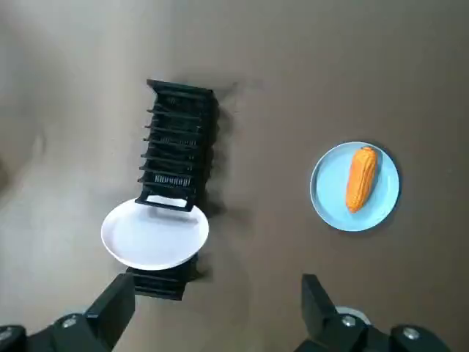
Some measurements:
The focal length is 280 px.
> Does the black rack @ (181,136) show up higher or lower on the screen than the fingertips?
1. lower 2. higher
2. higher
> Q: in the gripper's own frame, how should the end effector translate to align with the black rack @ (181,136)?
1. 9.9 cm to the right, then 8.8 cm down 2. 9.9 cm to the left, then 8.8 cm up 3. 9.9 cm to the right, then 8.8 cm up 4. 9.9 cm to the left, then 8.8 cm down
2. 9.9 cm to the left, then 8.8 cm up
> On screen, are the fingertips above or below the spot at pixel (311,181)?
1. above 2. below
2. below
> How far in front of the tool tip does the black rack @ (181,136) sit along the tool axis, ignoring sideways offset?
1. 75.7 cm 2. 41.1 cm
2. 41.1 cm
